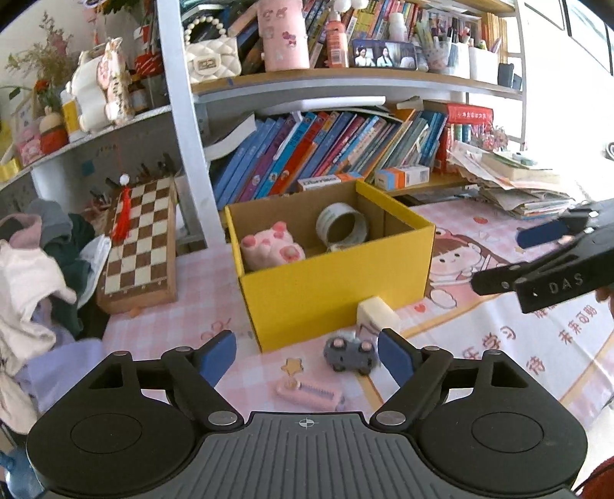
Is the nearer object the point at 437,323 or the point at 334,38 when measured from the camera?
the point at 437,323

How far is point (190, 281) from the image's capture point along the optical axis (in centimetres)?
48.1

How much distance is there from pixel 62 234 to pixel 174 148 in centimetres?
41.8

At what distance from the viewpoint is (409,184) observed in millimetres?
660

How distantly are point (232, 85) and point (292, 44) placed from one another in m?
0.14

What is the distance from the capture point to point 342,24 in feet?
1.43

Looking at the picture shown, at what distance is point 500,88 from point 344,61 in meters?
0.48

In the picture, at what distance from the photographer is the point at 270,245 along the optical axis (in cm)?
42.6

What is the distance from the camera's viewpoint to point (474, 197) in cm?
67.7

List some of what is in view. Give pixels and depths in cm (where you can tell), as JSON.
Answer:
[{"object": "tape roll", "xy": [342, 227]}, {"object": "chessboard", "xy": [140, 238], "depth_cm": 45.0}, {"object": "small grey toy car", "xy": [349, 354], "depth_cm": 28.8}, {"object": "white eraser block", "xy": [376, 313], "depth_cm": 32.2}, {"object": "yellow cardboard box", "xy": [330, 303], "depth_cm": 32.8}, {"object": "pink star-topped clip", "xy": [309, 392], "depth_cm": 27.3}]

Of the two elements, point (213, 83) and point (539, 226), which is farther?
point (213, 83)

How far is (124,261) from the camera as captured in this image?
1.393 feet

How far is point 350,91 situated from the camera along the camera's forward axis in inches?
27.60

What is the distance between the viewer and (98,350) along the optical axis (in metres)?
0.29

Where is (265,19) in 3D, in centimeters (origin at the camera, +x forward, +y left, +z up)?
(38.0, 7.9, 45.3)

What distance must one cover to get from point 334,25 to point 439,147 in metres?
0.44

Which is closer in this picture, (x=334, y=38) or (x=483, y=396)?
(x=483, y=396)

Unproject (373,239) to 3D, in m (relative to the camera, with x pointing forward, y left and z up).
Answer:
(0.486, -0.114, 0.044)
